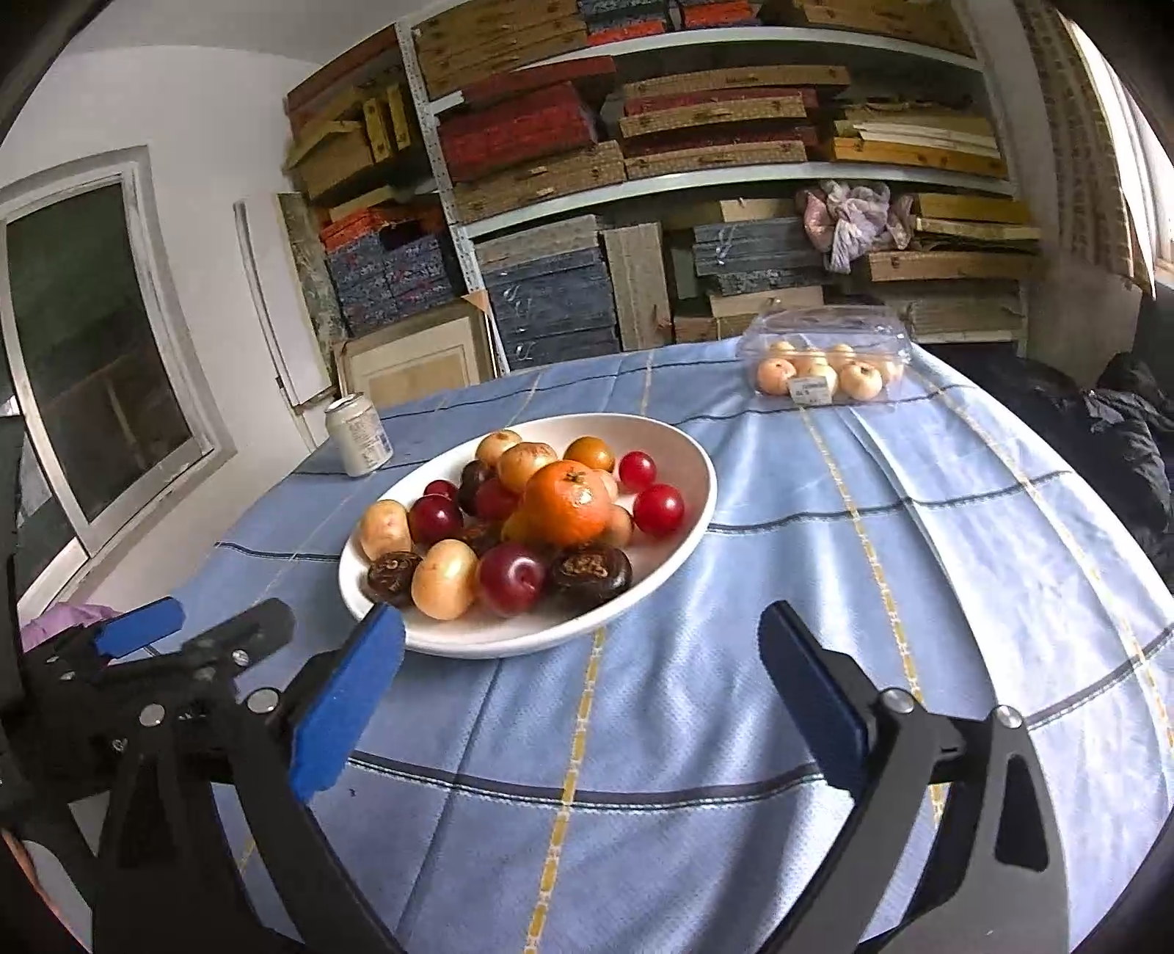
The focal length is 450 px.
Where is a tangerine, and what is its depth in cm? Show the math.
Position in the image: (564, 501)
Edges: (536, 472), (598, 534)
Size in pixels = √((598 - 536)² + (534 - 472)²) = 88 px
True size ≈ 4.5 cm
Depth = focal length × true size / size in pixels = 450 × 4.5 / 88 = 23.0 cm
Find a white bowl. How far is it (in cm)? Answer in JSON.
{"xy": [674, 442], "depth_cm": 31.8}
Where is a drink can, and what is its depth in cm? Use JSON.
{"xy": [352, 419], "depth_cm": 46.0}
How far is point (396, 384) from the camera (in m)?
1.421
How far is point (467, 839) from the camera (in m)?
0.139
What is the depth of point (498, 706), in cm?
19.8
